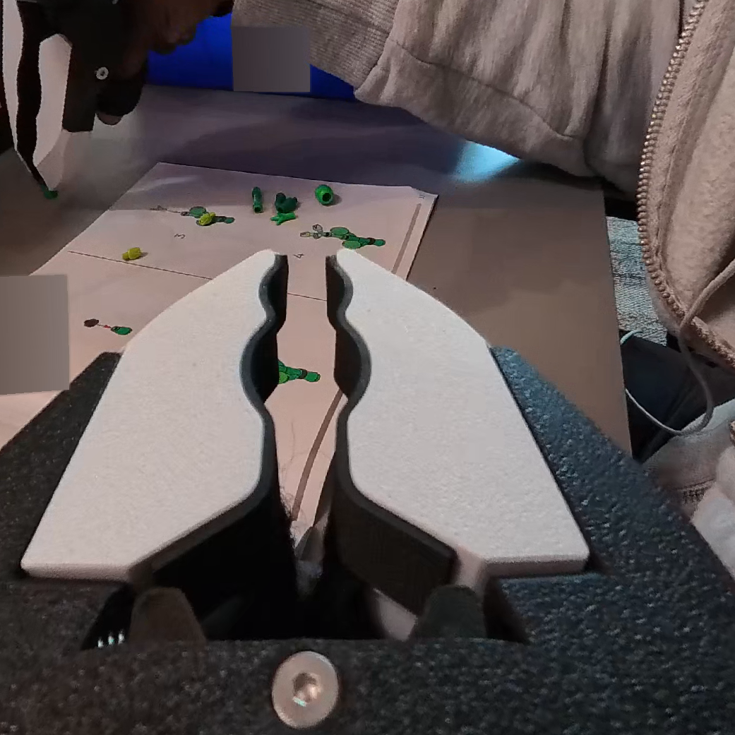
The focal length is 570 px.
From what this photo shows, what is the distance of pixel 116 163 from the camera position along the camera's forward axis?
33.3 cm

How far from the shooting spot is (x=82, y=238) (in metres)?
0.28

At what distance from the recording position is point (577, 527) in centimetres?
7.3

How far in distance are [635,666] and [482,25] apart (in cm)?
26.7

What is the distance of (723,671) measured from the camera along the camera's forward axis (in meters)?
0.06

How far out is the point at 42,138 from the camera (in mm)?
256

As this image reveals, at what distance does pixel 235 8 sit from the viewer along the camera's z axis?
240 mm

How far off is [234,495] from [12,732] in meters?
0.03

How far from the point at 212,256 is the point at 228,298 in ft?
0.58

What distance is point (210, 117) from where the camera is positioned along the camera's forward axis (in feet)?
1.23

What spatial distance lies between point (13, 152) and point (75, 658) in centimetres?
40.5

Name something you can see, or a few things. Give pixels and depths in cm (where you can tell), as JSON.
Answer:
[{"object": "grey table", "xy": [510, 278], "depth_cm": 25.7}, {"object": "open instruction booklet", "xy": [279, 241]}]

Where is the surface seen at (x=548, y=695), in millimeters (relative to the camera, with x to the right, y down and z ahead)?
(15, 27, 55)

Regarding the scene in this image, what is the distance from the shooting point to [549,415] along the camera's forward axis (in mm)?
87

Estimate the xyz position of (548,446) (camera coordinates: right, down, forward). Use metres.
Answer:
(0.024, 0.010, 0.082)
